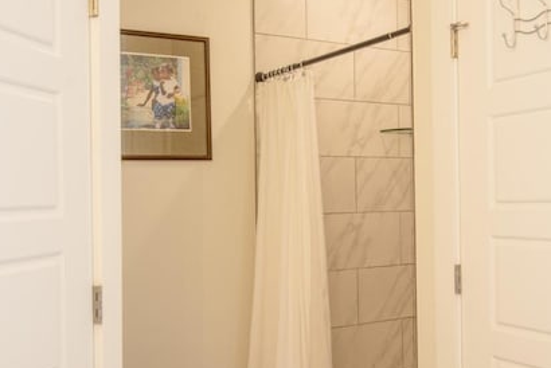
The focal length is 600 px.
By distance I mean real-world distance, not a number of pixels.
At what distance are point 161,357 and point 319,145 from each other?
1.35 meters

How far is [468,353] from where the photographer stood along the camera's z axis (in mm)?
1900

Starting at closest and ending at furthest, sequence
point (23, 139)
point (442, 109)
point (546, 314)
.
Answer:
point (23, 139) < point (546, 314) < point (442, 109)

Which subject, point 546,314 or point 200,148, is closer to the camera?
point 546,314

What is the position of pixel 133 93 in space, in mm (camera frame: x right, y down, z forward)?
(-659, -421, 2798)

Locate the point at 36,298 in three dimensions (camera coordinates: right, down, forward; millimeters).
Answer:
(-525, 253, 1316)

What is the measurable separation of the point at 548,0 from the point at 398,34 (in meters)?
0.71

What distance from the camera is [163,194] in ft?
9.41

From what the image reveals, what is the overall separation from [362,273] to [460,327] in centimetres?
140

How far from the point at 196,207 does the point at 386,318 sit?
1.28 metres

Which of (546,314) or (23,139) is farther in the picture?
(546,314)

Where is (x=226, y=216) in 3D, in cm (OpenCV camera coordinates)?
(-25, 17, 304)

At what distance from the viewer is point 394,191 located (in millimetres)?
3450

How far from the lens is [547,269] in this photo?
65.3 inches

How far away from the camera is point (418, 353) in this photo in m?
2.09

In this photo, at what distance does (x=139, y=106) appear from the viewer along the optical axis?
2.81 metres

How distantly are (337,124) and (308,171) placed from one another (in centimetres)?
69

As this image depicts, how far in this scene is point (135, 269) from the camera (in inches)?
110

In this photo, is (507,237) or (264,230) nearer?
(507,237)

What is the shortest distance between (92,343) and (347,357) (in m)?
2.04

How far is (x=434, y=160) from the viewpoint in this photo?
6.56 feet

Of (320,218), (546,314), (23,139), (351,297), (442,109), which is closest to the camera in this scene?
(23,139)

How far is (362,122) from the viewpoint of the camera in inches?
133
